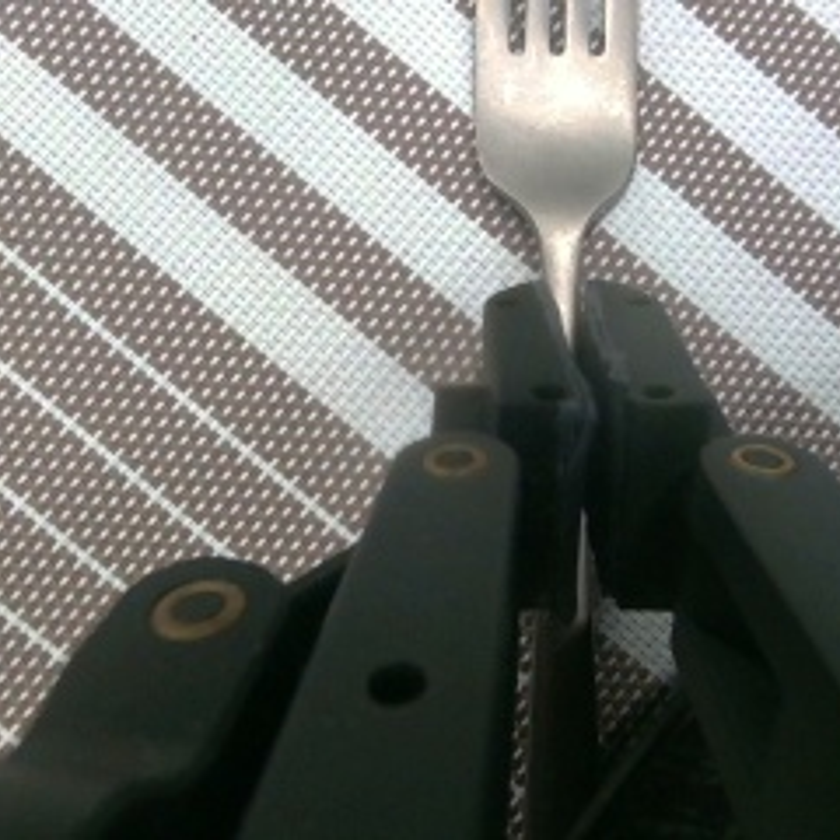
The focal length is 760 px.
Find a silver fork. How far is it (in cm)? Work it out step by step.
Location: (554, 96)
Edge pixels: (484, 169), (631, 169)
Span in the image = 631 - 484 = 147 px
Physical span ≈ 2.1 cm
Distance from the camera = focal length × physical span / span in the image = 760 × 2.1 / 147 = 10.9 cm
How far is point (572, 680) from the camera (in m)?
0.096
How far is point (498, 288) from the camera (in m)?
0.109
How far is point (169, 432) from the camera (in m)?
0.107
